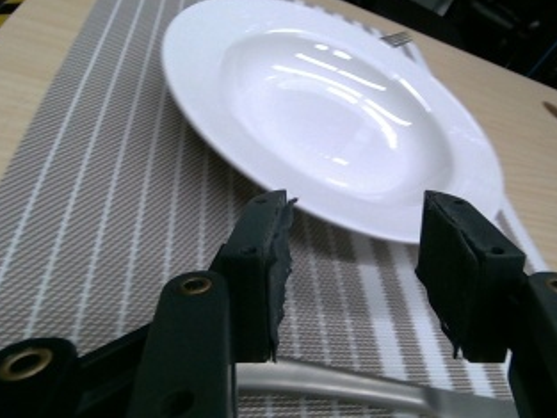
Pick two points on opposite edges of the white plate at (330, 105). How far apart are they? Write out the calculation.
Actual span ≈ 20.2 cm
Edges: (162, 56), (502, 180)
Span in the image = sqrt((502 - 162)^2 + (180 - 56)^2) = 362 px
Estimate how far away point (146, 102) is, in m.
0.209
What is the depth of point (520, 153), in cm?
36.8
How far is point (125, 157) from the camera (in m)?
0.179
